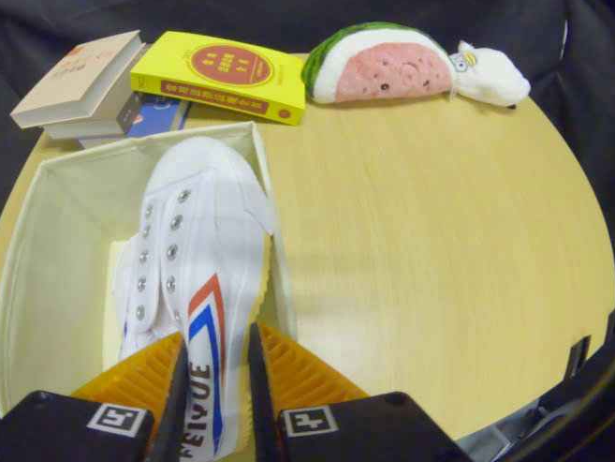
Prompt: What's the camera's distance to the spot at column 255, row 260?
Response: about 150 mm

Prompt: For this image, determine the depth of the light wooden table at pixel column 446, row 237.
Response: about 357 mm

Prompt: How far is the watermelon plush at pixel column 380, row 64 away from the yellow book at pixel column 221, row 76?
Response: about 252 mm

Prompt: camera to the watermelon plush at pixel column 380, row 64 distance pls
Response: about 399 mm

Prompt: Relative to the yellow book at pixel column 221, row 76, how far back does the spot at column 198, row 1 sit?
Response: about 70 mm

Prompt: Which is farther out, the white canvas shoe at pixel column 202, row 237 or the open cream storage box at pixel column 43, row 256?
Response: the open cream storage box

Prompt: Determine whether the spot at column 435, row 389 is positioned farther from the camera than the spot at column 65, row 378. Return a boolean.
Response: true

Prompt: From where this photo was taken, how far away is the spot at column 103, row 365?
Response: about 232 mm

